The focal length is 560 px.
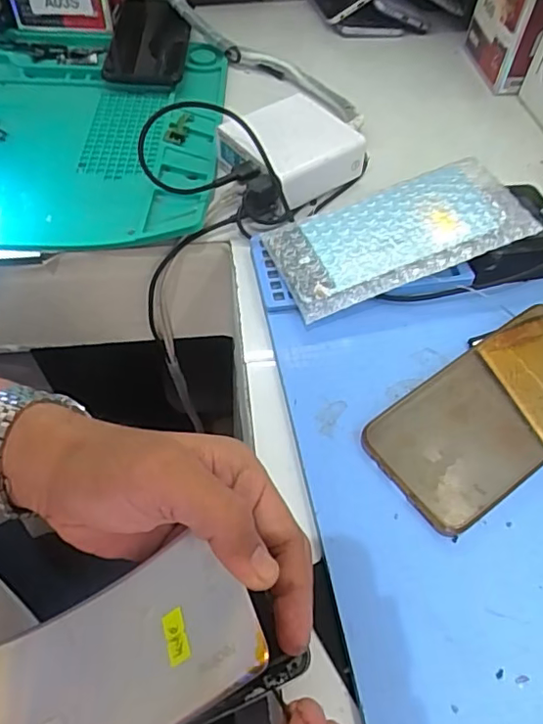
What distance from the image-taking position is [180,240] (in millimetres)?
413

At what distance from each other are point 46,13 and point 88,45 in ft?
0.15

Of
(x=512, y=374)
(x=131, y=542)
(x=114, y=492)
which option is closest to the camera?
(x=114, y=492)

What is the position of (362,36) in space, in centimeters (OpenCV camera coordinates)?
(10.0, -35.7, 61.2)

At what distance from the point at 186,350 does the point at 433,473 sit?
283 mm

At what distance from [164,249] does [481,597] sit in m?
0.31

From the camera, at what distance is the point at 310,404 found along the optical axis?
0.34m

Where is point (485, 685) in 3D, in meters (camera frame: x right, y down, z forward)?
(0.101, 0.152, 0.259)

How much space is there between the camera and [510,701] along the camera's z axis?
255 mm

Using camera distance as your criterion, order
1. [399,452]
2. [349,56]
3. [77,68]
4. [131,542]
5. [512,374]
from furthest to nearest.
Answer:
[349,56] > [77,68] > [512,374] > [399,452] > [131,542]

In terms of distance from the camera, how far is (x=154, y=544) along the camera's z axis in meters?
0.28

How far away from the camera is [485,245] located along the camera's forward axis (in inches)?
14.62

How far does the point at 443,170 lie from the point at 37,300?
1.090 feet

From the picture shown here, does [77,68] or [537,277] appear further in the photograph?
[77,68]

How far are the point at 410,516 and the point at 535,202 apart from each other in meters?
0.26

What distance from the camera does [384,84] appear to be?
60.7 centimetres

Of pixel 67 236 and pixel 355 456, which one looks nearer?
pixel 355 456

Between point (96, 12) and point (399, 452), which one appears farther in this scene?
point (96, 12)

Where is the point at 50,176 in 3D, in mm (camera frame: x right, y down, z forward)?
(-182, -152, 464)

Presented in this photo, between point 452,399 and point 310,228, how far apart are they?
15.3 cm

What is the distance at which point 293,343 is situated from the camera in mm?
366

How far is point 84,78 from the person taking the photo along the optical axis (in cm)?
53.1

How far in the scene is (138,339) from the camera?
51.0 centimetres
